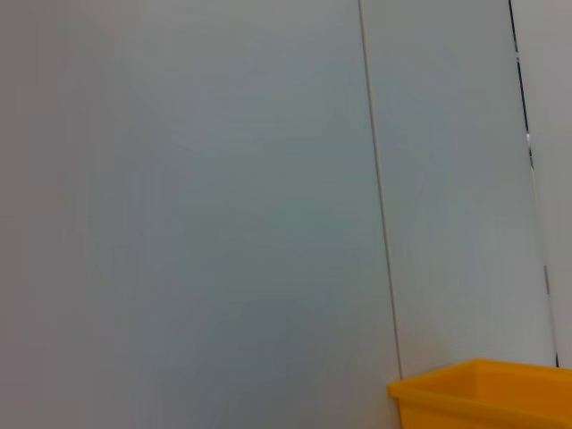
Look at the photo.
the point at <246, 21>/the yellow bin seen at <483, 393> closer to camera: the point at <246, 21>
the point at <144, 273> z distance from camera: 37.7 cm
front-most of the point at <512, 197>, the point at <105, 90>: the point at <105, 90>
